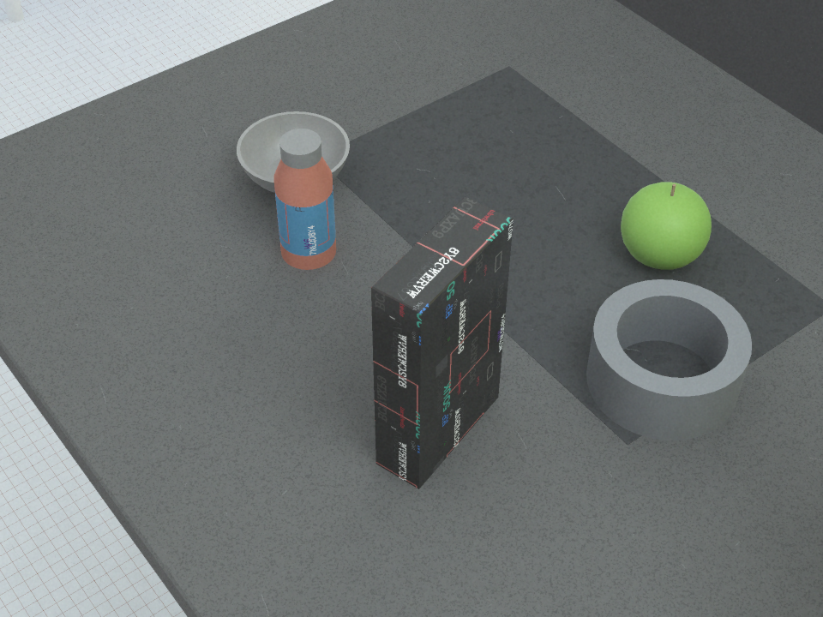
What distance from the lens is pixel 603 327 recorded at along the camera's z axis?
87.8 centimetres

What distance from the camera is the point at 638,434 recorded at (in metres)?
0.875

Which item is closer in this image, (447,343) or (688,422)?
(447,343)

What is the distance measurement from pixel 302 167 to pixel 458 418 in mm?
219

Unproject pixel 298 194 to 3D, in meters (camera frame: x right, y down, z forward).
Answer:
(-0.082, -0.084, 0.927)

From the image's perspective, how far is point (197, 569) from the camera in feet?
2.629

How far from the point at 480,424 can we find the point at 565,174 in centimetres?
27.6

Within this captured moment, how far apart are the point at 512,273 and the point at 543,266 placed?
1.04 inches

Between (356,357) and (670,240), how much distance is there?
249mm

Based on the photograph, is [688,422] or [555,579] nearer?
[555,579]

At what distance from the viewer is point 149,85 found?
1.143 m

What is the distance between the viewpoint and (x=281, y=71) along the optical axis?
115.7cm

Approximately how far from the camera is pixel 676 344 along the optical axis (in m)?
0.932

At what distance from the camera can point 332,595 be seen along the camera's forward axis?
78.9 centimetres

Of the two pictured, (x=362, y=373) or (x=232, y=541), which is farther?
(x=362, y=373)

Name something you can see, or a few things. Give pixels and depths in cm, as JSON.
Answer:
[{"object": "box", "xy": [439, 339], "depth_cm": 75.7}]

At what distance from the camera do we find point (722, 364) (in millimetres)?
855

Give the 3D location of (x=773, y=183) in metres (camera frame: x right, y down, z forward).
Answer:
(0.301, -0.104, 1.054)
